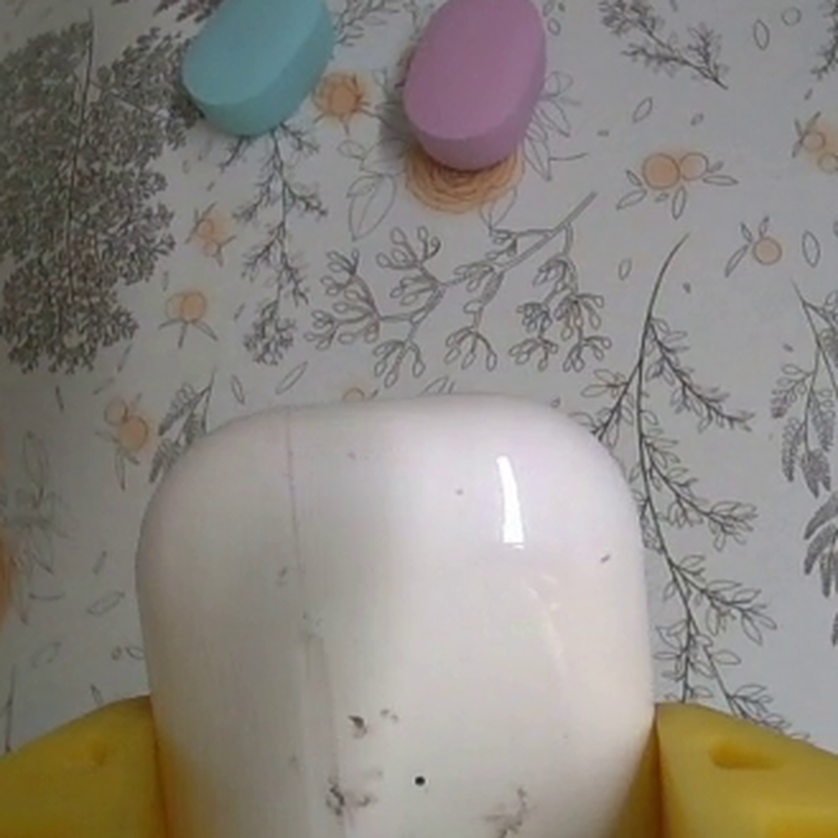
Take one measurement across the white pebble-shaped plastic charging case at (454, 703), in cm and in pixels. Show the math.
Physical size ≈ 4.2 cm
Edges: (155, 714), (649, 697)
Size in the image = √((649 − 155)² + (714 − 697)²) = 494 px
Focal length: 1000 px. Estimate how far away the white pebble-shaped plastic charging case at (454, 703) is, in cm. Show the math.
Distance from the camera = focal length × physical size / size in the image = 1000 × 4.2 / 494 = 8.5 cm
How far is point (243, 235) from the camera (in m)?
0.346
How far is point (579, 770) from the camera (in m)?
0.080
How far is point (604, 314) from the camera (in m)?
0.302
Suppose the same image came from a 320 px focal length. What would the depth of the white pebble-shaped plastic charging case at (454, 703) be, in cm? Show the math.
Distance from the camera = focal length × physical size / size in the image = 320 × 4.2 / 494 = 2.7 cm
